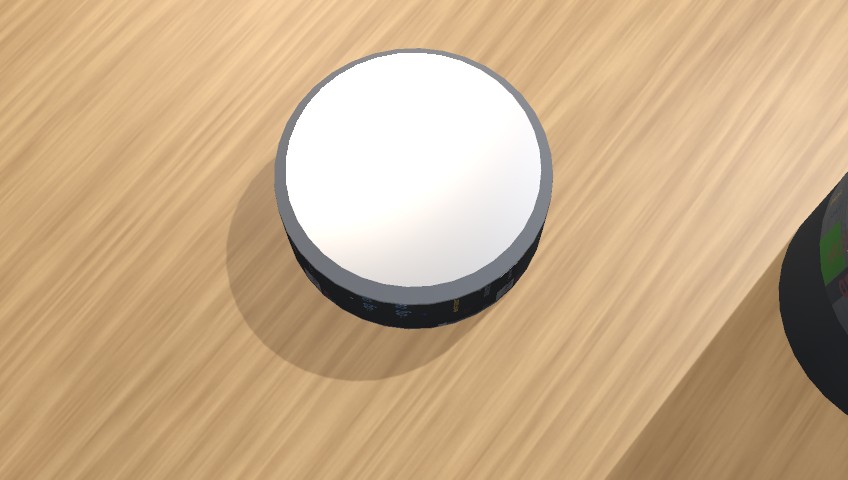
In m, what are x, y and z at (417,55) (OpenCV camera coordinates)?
(-0.002, -0.058, 0.343)

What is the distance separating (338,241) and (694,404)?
0.121 m

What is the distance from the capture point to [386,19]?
38.8 centimetres

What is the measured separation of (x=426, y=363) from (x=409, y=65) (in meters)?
0.093

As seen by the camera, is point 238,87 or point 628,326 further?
point 238,87

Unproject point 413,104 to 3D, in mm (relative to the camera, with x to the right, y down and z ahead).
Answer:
(-3, -42, 338)

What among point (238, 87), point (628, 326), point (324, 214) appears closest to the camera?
point (324, 214)

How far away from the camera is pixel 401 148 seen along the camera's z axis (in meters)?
0.332

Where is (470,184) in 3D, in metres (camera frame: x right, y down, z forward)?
(0.014, -0.017, 0.328)

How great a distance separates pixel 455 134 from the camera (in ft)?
1.096

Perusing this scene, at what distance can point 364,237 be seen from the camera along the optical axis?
0.323m

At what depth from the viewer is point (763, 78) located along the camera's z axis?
1.245 ft

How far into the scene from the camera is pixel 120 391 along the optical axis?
13.49 inches

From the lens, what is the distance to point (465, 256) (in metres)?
0.320

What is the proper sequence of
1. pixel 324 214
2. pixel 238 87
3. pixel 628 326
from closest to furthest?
pixel 324 214 → pixel 628 326 → pixel 238 87

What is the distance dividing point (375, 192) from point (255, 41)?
0.092m

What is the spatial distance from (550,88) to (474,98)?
5.0cm

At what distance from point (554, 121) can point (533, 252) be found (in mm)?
54

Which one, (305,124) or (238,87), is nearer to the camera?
(305,124)

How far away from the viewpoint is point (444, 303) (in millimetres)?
322

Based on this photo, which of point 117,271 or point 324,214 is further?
point 117,271

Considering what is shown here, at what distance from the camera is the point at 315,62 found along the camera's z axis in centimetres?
38.3
